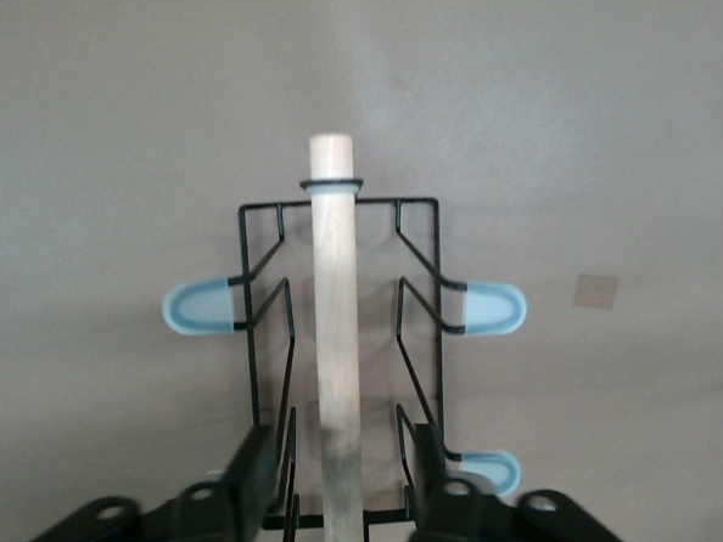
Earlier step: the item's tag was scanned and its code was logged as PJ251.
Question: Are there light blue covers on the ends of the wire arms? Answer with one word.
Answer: Yes

Question: Need the closer of the black cup holder at pixel <251, 344> and the wooden rod handle at pixel <336, 338> to the camera. Tell me briefly.
Answer: The wooden rod handle, it seems.

Question: Find the distance between point <650, 425> and the camera. Answer in a sentence.
Answer: Point <650, 425> sits about 339 mm away.

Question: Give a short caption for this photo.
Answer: Gripper over a black wire rack

Question: I'd like to know the distance between the black cup holder at pixel <251, 344> and the wooden rod handle at pixel <336, 338>. Tell me briefly.
Answer: roughly 183 mm

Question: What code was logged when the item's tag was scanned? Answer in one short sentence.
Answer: The logged code was PJ251.

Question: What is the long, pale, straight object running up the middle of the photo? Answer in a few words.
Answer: A wooden rod

Question: camera to point <258, 230> distance pls
Tell me briefly.
Answer: 318 mm or so.

